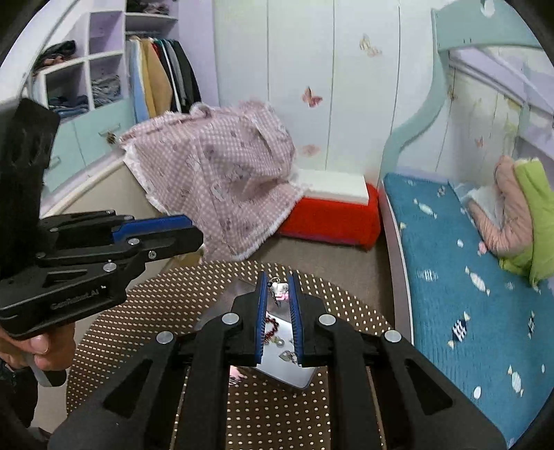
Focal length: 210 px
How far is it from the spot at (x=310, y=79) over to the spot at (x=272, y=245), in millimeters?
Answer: 1095
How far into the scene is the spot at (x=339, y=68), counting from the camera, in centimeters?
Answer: 96.4
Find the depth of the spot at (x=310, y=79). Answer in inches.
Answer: 41.5
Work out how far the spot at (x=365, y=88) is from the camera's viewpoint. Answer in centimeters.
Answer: 100.0
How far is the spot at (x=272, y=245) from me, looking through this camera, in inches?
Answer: 55.4
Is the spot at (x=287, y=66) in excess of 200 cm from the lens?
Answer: No
